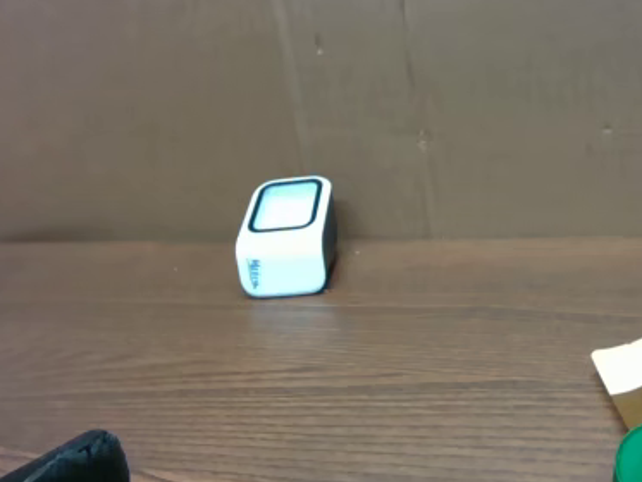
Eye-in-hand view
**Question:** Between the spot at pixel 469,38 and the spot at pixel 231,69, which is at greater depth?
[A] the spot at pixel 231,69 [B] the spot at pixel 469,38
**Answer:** [A]

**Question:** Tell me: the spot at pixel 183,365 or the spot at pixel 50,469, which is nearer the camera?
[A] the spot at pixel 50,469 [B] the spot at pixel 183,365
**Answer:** [A]

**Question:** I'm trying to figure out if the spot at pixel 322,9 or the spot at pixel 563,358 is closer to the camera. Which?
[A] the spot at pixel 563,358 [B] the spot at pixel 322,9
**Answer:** [A]

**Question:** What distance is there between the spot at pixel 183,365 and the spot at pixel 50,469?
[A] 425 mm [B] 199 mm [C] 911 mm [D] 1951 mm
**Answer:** [A]

